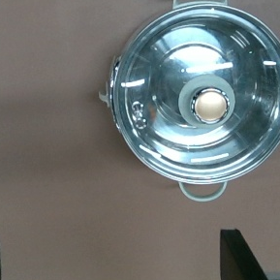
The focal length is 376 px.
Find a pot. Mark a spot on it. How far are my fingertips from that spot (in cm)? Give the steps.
Where the fingertips would meet: at (110, 236), depth ≈ 16.4 cm
Pot: at (202, 104), depth ≈ 45.4 cm
Forward = object depth - fingertip depth = 45.4 - 16.4 = 29.0 cm
Right of the fingertips ≈ 9.3 cm
Down from the fingertips ≈ -5.5 cm
Straight-line distance = √(forward² + right² + down²) = √(29.0² + 9.3² + (-5.5)²) = 30.9 cm
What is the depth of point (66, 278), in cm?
69.1
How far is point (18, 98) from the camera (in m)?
0.635
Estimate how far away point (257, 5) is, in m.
0.599
